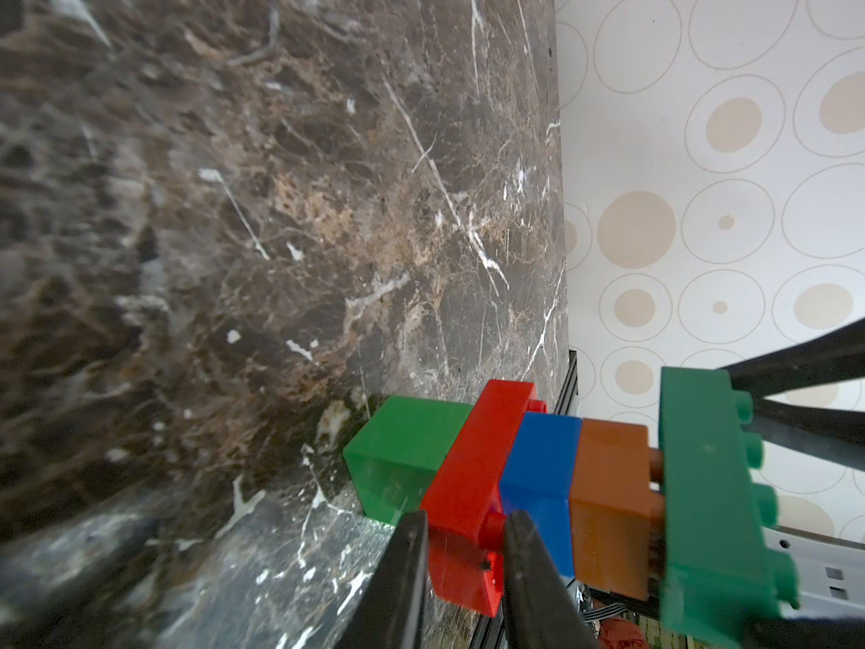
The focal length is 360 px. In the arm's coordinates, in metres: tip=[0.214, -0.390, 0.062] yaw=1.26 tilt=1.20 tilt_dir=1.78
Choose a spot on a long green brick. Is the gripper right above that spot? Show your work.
Long green brick: pixel (728, 577)
Where the gripper would land: (462, 530)
Gap right in the image ≈ 0.005 m
Gap up in the image ≈ 0.001 m
Image right, in the arm's axes = (cos(yaw), sin(yaw)) = (cos(1.26), sin(1.26)) = (0.306, 0.952)
Image up, in the arm's axes = (-sin(yaw), cos(yaw)) = (-0.952, 0.306)
Move = gap right · image right + gap up · image up = 0.005 · (0.306, 0.952) + 0.001 · (-0.952, 0.306) = (0.001, 0.005) m
New position = tip + move = (0.214, -0.390) + (0.001, 0.005) = (0.215, -0.385) m
Distance to move = √(0.001² + 0.005²) = 0.005 m
Lined up (within 0.02 m)? 0.005 < 0.02, so yes
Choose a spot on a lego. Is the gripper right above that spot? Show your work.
Lego: pixel (397, 451)
Where the gripper would land: (462, 530)
Gap right in the image ≈ 0.017 m, ignoring height (the point only appears left of the landing spot because of the viewpoint)
Gap up in the image ≈ 0.011 m
Image right, in the arm's axes = (cos(yaw), sin(yaw)) = (cos(1.26), sin(1.26)) = (0.306, 0.952)
Image up, in the arm's axes = (-sin(yaw), cos(yaw)) = (-0.952, 0.306)
Move = gap right · image right + gap up · image up = 0.017 · (0.306, 0.952) + 0.011 · (-0.952, 0.306) = (-0.005, 0.020) m
New position = tip + move = (0.214, -0.390) + (-0.005, 0.020) = (0.209, -0.370) m
Distance to move = √((-0.005)² + 0.020²) = 0.021 m
Lined up (within 0.02 m)? 0.021 ≥ 0.02, so no
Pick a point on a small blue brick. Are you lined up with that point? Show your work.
Small blue brick: pixel (540, 463)
Where the gripper would land: (462, 530)
Gap right in the image ≈ 0.020 m
Gap up in the image ≈ 0.013 m
Image right, in the arm's axes = (cos(yaw), sin(yaw)) = (cos(1.26), sin(1.26)) = (0.306, 0.952)
Image up, in the arm's axes = (-sin(yaw), cos(yaw)) = (-0.952, 0.306)
Move = gap right · image right + gap up · image up = 0.020 · (0.306, 0.952) + 0.013 · (-0.952, 0.306) = (-0.006, 0.023) m
New position = tip + move = (0.214, -0.390) + (-0.006, 0.023) = (0.208, -0.367) m
Distance to move = √((-0.006)² + 0.023²) = 0.024 m
Lined up (within 0.02 m)? 0.024 ≥ 0.02, so no
